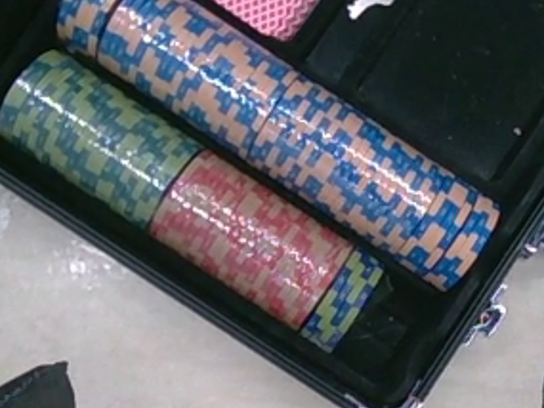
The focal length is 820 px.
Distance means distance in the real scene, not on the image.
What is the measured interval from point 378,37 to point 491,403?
0.158 meters

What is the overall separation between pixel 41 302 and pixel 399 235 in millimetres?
153

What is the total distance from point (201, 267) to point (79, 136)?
0.210 feet

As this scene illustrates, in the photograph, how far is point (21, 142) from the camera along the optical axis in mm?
310

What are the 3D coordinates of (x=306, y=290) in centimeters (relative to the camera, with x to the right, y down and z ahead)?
(1.3, 3.1, 29.4)

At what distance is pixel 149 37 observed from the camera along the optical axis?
30.1 cm

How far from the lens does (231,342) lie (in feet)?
1.122

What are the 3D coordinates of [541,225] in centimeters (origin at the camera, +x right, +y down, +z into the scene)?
(10.1, 0.8, 29.9)

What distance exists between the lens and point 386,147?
0.977 ft

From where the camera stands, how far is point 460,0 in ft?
1.099

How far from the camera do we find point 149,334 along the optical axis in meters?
0.344

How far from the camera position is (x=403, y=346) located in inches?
12.24

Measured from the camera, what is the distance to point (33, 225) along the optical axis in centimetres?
34.9

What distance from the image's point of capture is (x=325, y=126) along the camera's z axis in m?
0.297

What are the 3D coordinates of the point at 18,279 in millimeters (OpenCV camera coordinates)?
(-104, 32, 348)

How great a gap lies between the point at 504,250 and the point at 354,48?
10.3cm
